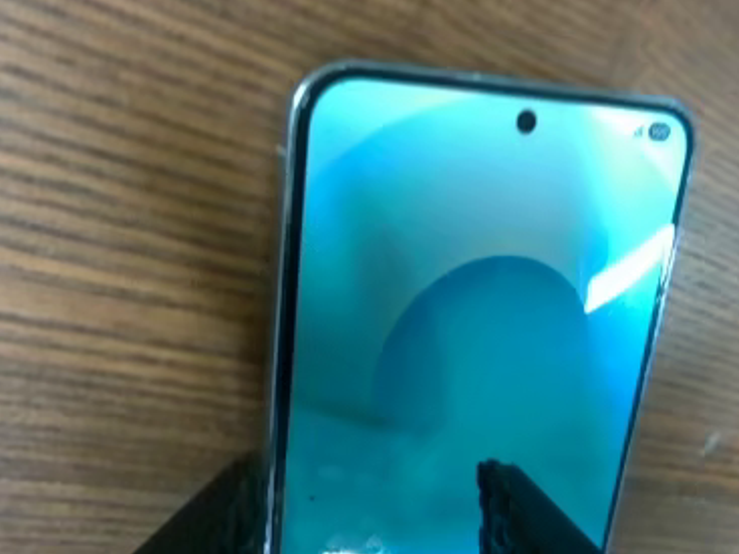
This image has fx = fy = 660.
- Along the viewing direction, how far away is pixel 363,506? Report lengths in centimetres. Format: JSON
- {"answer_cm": 10.4}
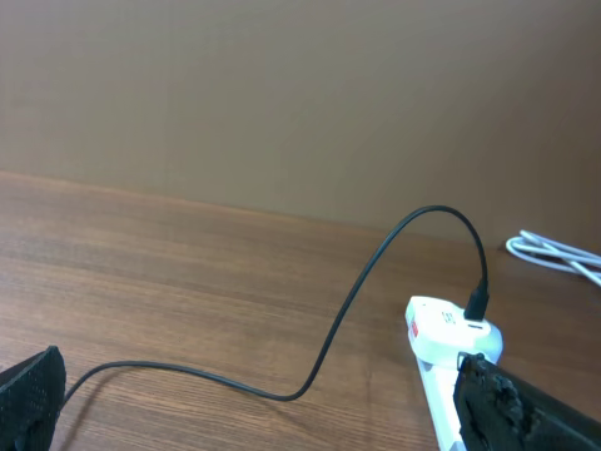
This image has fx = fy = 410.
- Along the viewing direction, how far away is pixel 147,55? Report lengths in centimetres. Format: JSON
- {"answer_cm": 53.8}
